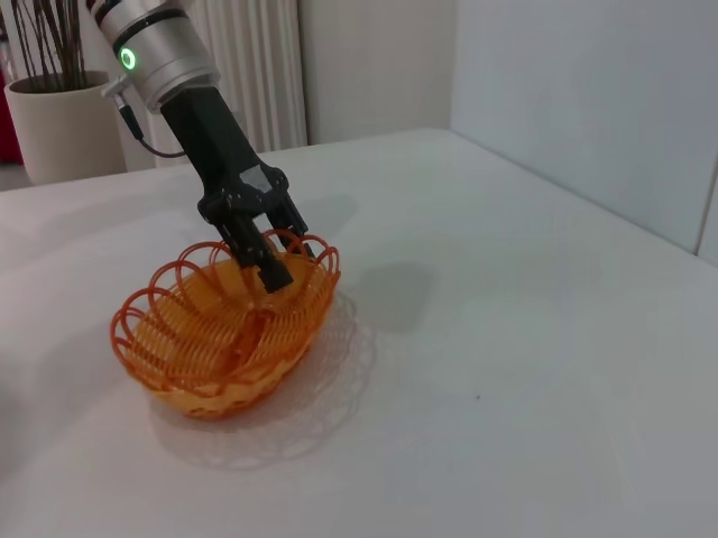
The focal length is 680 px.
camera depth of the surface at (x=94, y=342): 45.4 centimeters
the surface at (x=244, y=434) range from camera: 37.0 centimeters
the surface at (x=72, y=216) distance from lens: 64.7 centimeters
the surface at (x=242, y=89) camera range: 173.9 centimeters
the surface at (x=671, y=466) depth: 34.1 centimeters
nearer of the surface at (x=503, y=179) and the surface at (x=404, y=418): the surface at (x=404, y=418)
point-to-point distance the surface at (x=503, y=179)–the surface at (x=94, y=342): 43.0 centimeters
